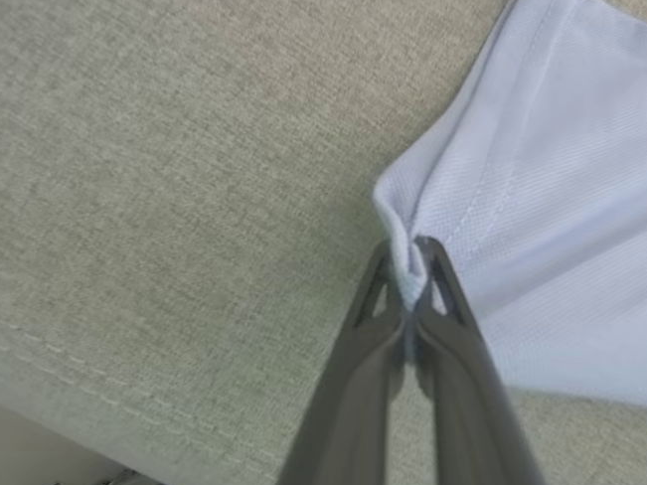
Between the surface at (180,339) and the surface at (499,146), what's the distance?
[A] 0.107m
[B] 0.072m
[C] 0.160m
A
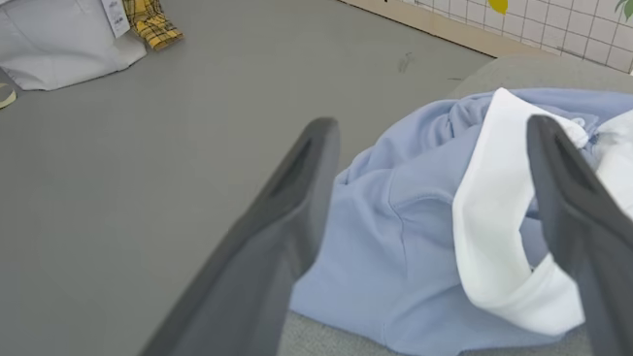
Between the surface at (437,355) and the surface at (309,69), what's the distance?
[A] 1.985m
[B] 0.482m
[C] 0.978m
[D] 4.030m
C
